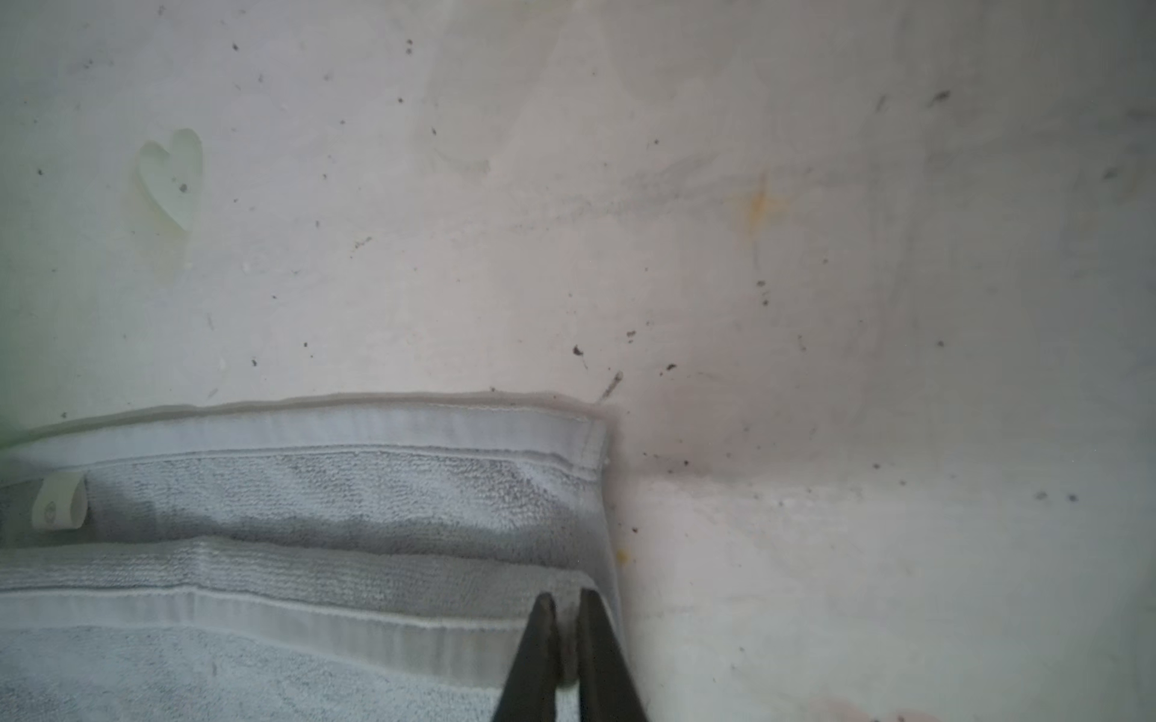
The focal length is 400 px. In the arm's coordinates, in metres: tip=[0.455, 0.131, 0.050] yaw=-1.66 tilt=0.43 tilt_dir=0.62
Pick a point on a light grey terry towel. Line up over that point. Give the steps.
Light grey terry towel: at (423, 509)
Where the gripper would land: (563, 612)
Gap right in the image ≈ -0.058 m
Gap up in the image ≈ 0.004 m
Image right, in the arm's axes = (cos(yaw), sin(yaw)) = (cos(-1.66), sin(-1.66)) = (-0.089, -0.996)
Image up, in the arm's axes = (-sin(yaw), cos(yaw)) = (0.996, -0.089)
Move = gap right · image right + gap up · image up = -0.058 · (-0.089, -0.996) + 0.004 · (0.996, -0.089) = (0.009, 0.057) m
New position = tip + move = (0.455, 0.131) + (0.009, 0.057) = (0.464, 0.188) m
Distance to move = √(0.009² + 0.057²) = 0.058 m
Lined up before moving (within 0.02 m)? 0.058 ≥ 0.02, so no
